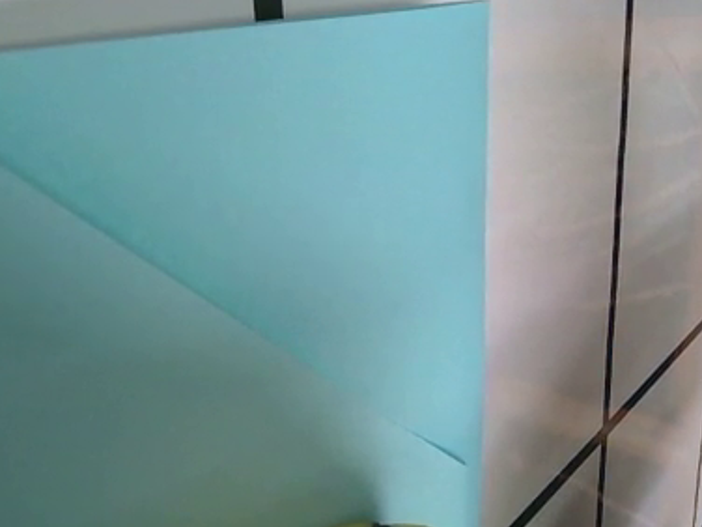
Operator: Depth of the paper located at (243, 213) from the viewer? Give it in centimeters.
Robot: 7.4 cm
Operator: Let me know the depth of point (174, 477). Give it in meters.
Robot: 0.072 m
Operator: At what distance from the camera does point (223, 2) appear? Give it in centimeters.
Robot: 6.9 cm
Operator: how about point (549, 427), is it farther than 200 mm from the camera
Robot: No
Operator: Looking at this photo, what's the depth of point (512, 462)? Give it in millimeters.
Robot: 134 mm
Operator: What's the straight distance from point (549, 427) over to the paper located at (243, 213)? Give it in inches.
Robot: 3.8 in
